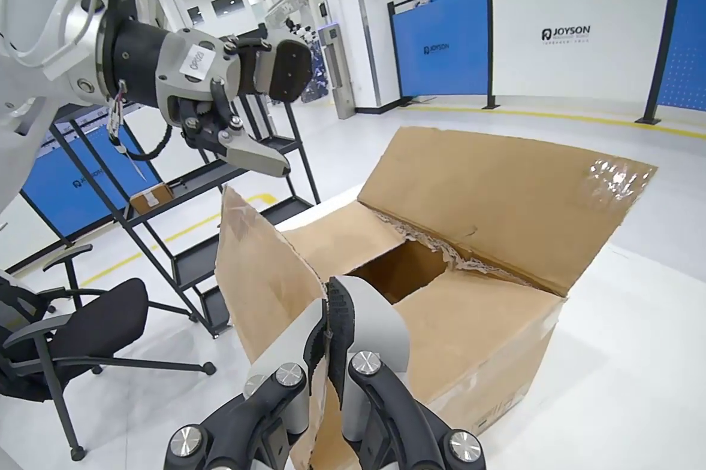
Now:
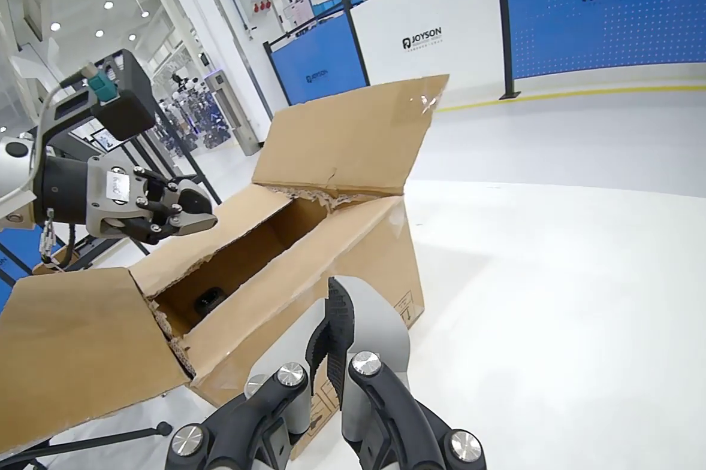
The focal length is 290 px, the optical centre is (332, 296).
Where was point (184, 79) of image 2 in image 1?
[296, 26]
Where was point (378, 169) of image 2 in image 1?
[521, 243]
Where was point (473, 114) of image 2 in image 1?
[598, 131]
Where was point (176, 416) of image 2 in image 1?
[222, 360]
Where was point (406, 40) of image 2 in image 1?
[546, 31]
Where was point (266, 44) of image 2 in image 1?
[391, 4]
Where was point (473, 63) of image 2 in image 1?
[615, 74]
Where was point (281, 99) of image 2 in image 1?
[392, 68]
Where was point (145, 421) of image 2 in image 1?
[195, 356]
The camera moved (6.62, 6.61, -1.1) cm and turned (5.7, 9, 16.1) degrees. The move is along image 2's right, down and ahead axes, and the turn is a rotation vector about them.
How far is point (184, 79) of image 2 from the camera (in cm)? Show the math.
Same point in image 1: (296, 26)
Lens distortion: too large to triangulate
Estimated depth ≈ 423.5 cm
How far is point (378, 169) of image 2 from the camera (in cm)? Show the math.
Same point in image 1: (521, 243)
Lens distortion: too large to triangulate
Estimated depth ≈ 28.5 cm
